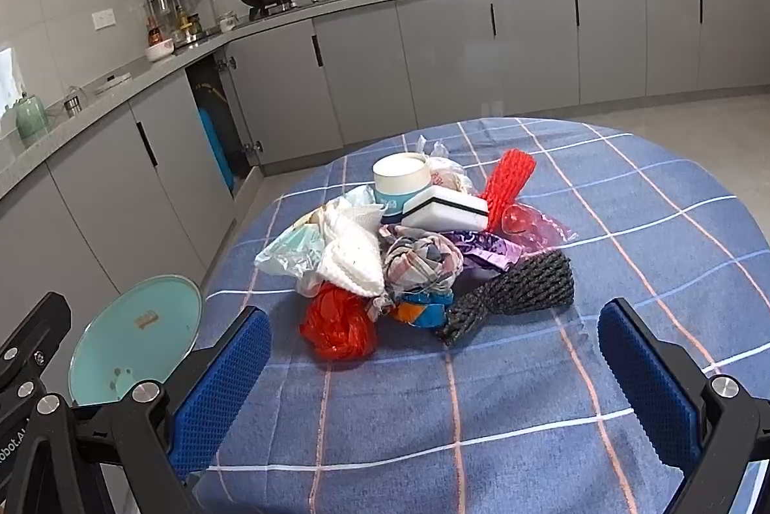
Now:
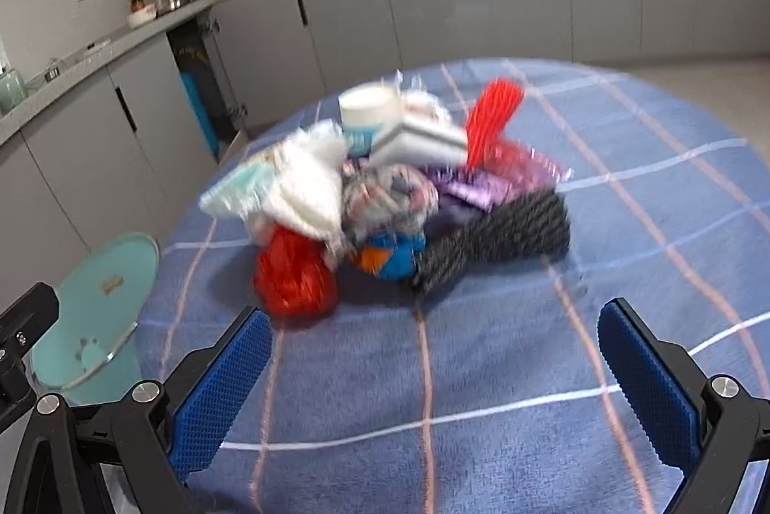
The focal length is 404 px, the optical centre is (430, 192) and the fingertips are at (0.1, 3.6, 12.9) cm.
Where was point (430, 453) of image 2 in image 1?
[462, 468]
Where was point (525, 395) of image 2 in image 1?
[535, 422]
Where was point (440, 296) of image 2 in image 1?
[465, 343]
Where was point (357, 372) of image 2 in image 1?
[397, 406]
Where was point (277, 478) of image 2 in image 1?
[332, 493]
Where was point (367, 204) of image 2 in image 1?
[406, 269]
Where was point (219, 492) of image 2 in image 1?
[276, 507]
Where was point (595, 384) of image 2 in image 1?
[592, 414]
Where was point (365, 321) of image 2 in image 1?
[401, 363]
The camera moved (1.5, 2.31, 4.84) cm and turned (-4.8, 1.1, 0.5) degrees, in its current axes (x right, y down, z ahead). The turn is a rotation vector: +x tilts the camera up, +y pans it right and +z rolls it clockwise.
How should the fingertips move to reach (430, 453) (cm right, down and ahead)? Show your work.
In image 1: (462, 468)
Lens distortion: too large to triangulate
Estimated depth ~ 15.6 cm
Right of the camera ~ 0.0 cm
Down from the camera ~ 11.8 cm
From the fingertips = (right, down, depth) - fingertips = (0.0, 11.8, 15.6) - (0.1, 3.6, 12.9) = (-0.1, 8.2, 2.7) cm
Would the fingertips close on that exact spot? no
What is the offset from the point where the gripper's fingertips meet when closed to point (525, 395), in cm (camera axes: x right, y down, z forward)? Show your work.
In image 1: (535, 422)
Lens distortion: too large to triangulate
Estimated depth ~ 17.6 cm
Right of the camera ~ 4.6 cm
Down from the camera ~ 9.9 cm
From the fingertips = (right, down, depth) - fingertips = (4.6, 9.9, 17.6) - (0.1, 3.6, 12.9) = (4.5, 6.3, 4.7) cm
Would the fingertips close on that exact spot? no
